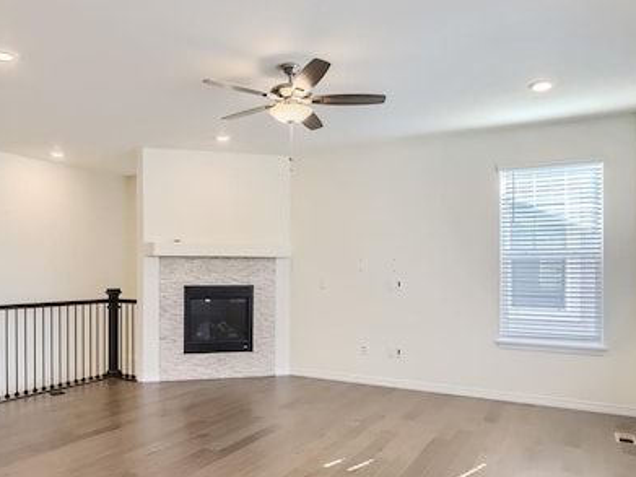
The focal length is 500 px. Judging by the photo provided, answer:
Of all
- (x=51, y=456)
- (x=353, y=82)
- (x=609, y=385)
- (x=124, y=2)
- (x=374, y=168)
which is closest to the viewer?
(x=124, y=2)

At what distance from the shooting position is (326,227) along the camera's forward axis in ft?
20.1

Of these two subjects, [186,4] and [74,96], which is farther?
[74,96]

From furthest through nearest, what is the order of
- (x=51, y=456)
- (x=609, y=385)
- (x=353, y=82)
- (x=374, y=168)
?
(x=374, y=168) > (x=609, y=385) > (x=353, y=82) > (x=51, y=456)

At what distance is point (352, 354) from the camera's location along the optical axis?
5.84 m

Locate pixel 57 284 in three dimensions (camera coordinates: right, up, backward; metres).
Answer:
(-3.44, -0.60, -6.38)

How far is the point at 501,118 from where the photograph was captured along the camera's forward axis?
488 centimetres

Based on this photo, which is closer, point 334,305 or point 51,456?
point 51,456

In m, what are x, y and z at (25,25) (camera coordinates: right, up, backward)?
(-1.66, 1.20, -2.82)

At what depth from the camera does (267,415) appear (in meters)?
4.34

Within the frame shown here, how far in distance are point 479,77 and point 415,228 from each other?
6.76ft

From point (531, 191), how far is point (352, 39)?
9.31 ft

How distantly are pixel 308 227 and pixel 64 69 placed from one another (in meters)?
3.37

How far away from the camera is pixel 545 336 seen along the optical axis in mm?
5027

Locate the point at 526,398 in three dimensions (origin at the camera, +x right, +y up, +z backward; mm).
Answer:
(2032, -1579, -5021)

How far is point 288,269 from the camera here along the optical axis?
626 centimetres

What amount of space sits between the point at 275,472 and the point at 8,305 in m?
4.01

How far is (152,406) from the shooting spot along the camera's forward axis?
4579mm

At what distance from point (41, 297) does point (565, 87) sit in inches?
240

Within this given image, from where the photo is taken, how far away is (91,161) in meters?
6.44

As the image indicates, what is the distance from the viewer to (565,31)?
3216mm

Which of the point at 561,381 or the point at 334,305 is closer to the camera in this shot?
the point at 561,381

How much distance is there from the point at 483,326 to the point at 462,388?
2.25 feet
